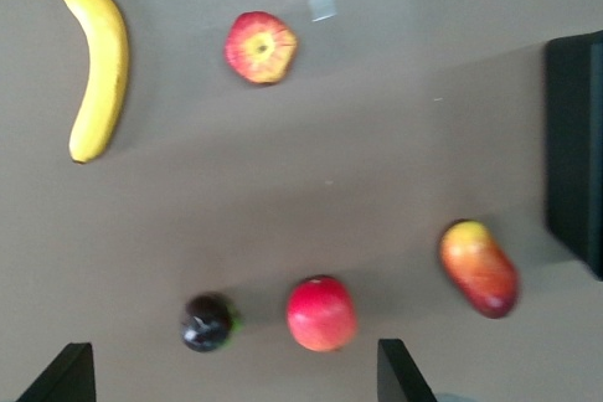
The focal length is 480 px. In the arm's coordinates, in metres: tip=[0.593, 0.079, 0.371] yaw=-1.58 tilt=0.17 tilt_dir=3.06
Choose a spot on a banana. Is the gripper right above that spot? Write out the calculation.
Banana: at (96, 10)
Spot straight below the gripper: (263, 140)
Error right in the image ≈ -0.161 m
Error up in the image ≈ 0.138 m
Image right, in the arm's axes = (cos(yaw), sin(yaw)) = (cos(-1.58), sin(-1.58)) = (-0.009, -1.000)
Image up, in the arm's axes = (-sin(yaw), cos(yaw)) = (1.000, -0.009)
Move = error right × image right + error up × image up = -0.161 × (-0.009, -1.000) + 0.138 × (1.000, -0.009) = (0.139, 0.160) m
Target = tip + move = (0.593, 0.079) + (0.139, 0.160) = (0.732, 0.239) m
Length of the move = √(0.139² + 0.160²) = 0.212 m
Lined up (within 0.02 m)? 0.212 ≥ 0.02, so no
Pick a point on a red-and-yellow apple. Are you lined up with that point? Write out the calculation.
Red-and-yellow apple: at (261, 44)
Spot straight below the gripper: (263, 140)
Error right in the image ≈ 0.001 m
Error up in the image ≈ 0.102 m
Image right, in the arm's axes = (cos(yaw), sin(yaw)) = (cos(-1.58), sin(-1.58)) = (-0.009, -1.000)
Image up, in the arm's axes = (-sin(yaw), cos(yaw)) = (1.000, -0.009)
Move = error right × image right + error up × image up = 0.001 × (-0.009, -1.000) + 0.102 × (1.000, -0.009) = (0.102, -0.002) m
Target = tip + move = (0.593, 0.079) + (0.102, -0.002) = (0.695, 0.077) m
Length of the move = √(0.102² + (-0.002)²) = 0.102 m
Lined up (within 0.02 m)? 0.102 ≥ 0.02, so no
